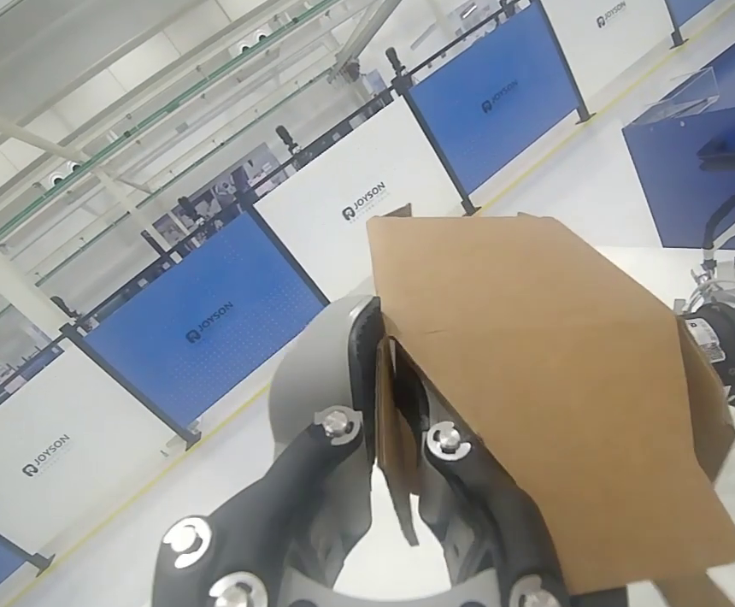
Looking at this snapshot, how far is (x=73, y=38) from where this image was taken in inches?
168.56

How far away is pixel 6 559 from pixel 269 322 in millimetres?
2751

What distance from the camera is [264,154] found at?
5512mm

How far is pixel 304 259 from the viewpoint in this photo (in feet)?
10.763

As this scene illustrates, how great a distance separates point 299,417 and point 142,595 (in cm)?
266.2

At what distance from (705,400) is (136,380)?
3.575 metres

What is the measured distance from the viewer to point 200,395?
10.744ft

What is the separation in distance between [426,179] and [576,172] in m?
1.134

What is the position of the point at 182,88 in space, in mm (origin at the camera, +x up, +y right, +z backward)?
(2640, -2277, -5263)

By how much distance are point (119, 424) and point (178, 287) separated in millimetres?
1152

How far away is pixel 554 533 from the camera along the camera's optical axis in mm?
69

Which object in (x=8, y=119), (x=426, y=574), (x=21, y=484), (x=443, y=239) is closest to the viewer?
(x=443, y=239)

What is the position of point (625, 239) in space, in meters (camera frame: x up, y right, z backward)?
(0.300, 1.199, -1.842)

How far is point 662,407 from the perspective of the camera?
0.296ft

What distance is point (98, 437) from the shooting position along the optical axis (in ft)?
10.048

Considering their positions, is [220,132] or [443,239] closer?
[443,239]

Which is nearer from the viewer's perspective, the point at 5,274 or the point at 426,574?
the point at 426,574

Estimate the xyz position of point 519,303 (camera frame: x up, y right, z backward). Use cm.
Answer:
(0.0, 4.7, -12.4)

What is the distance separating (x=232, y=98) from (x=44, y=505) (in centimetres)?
483.6

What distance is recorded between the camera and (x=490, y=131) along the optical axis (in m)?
3.455

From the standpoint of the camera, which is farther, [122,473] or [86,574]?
[122,473]

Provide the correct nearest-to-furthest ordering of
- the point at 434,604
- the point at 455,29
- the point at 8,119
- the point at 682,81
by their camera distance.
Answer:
the point at 434,604
the point at 682,81
the point at 8,119
the point at 455,29

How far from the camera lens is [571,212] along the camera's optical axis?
241.3 centimetres
